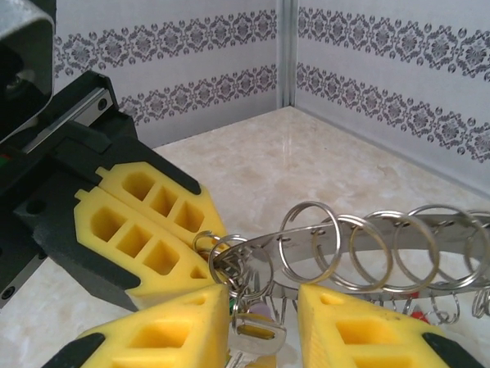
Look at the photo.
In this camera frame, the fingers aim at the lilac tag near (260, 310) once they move down.
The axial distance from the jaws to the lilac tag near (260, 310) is 21 millimeters.
